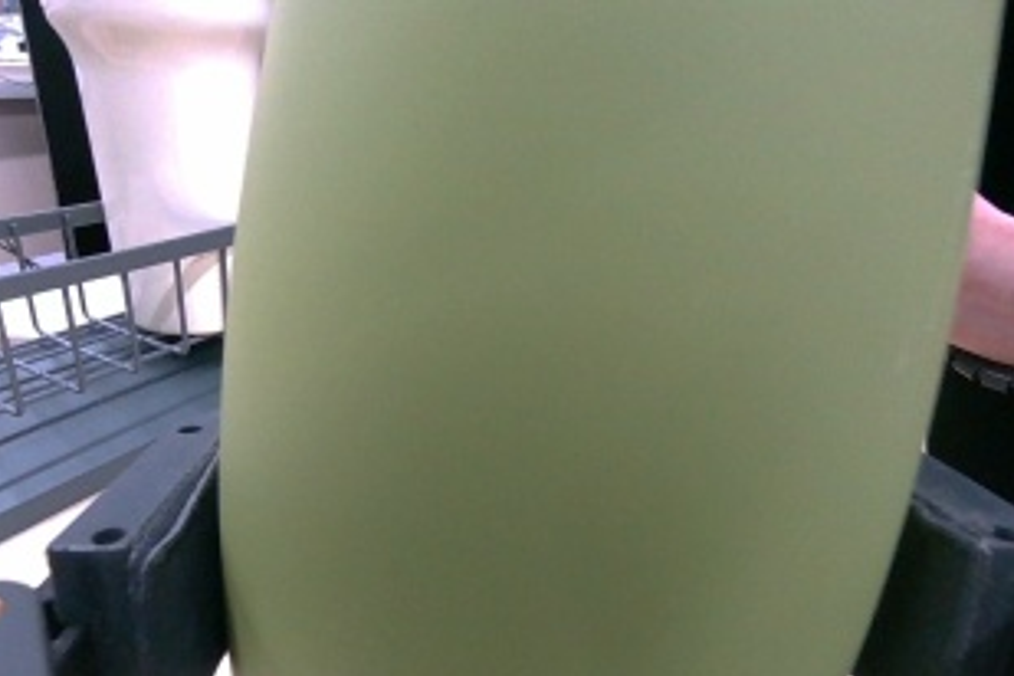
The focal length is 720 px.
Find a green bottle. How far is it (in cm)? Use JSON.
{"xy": [582, 395], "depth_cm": 5.3}
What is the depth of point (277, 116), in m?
0.060
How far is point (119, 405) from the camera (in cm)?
34.3
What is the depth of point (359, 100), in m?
0.053
